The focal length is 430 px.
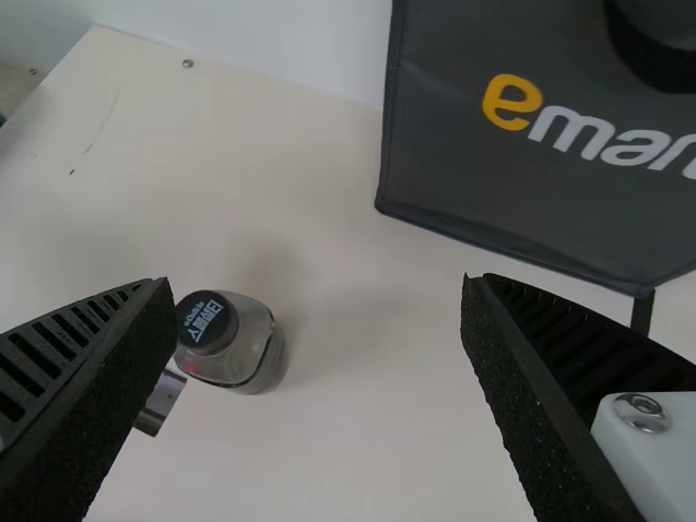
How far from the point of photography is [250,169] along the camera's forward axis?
0.50m

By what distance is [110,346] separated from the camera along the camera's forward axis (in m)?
0.09

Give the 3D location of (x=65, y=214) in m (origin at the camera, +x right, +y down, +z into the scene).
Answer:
(-0.323, -0.053, 0.485)

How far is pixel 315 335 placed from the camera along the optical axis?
42.4 centimetres

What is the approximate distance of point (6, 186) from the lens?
503 millimetres

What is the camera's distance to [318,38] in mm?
475

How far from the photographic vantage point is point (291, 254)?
1.505 feet

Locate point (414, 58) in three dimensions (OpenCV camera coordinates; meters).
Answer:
(0.045, -0.136, 0.285)

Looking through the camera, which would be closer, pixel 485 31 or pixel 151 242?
pixel 485 31

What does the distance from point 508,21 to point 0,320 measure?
529mm

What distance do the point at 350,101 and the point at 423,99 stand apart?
0.25 metres

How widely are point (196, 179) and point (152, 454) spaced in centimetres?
29.3

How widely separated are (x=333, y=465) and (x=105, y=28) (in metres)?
0.65

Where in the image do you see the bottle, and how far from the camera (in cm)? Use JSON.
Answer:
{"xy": [261, 354], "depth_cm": 30.8}

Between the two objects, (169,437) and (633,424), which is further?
(169,437)

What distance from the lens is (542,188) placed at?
33.3 centimetres

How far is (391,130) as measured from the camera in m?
0.36

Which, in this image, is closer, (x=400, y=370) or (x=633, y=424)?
(x=633, y=424)
